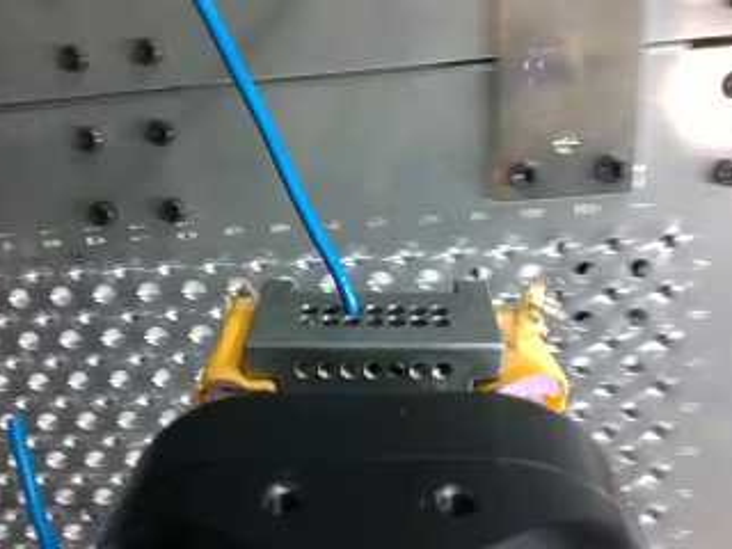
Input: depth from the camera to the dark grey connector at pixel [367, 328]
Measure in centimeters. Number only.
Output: 12.1
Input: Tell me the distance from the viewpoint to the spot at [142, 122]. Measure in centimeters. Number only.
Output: 27.4
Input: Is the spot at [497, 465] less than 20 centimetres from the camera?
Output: Yes.
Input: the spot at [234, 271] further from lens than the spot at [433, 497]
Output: Yes.
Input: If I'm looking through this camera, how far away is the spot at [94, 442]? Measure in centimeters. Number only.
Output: 32.0
